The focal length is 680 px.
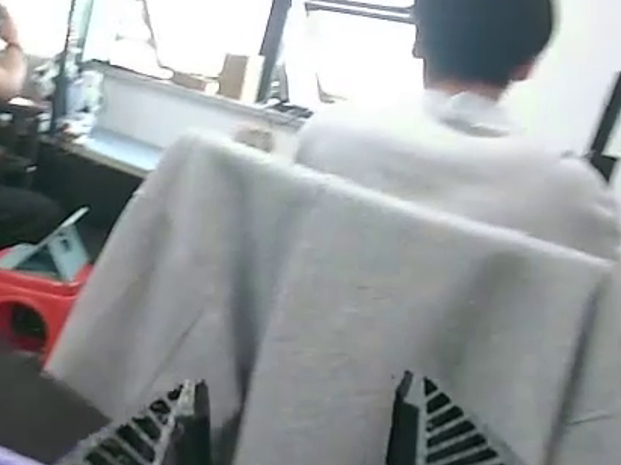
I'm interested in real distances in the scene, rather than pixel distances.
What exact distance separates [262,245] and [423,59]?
394 millimetres

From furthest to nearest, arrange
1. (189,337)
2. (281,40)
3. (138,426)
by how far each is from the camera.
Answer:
(281,40) > (189,337) > (138,426)

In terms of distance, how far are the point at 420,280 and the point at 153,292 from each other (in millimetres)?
281

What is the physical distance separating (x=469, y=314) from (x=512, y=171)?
182 mm

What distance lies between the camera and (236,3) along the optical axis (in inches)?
116.22

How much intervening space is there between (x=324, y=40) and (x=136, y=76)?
86.3 centimetres

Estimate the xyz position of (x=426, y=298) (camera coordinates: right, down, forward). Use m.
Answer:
(0.100, 0.057, 0.597)

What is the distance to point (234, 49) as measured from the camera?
295.3cm

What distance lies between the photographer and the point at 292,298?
2.090 feet

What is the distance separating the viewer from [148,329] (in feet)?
2.30

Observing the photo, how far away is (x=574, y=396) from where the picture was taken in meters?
0.58

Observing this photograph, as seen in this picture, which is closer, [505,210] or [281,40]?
[505,210]

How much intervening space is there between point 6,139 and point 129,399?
5.964 ft

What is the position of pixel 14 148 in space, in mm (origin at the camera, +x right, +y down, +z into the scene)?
(-1001, -284, 2281)

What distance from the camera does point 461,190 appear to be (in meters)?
0.70

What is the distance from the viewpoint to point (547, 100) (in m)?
2.17

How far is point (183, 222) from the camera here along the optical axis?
2.282ft

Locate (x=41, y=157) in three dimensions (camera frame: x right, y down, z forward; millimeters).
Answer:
(-956, -267, 2402)

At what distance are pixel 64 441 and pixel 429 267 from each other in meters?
0.33

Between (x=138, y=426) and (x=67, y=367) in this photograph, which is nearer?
(x=138, y=426)

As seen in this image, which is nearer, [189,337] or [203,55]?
[189,337]

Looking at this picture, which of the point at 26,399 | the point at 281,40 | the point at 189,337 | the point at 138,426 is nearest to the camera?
the point at 138,426

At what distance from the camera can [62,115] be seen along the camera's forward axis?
8.248ft
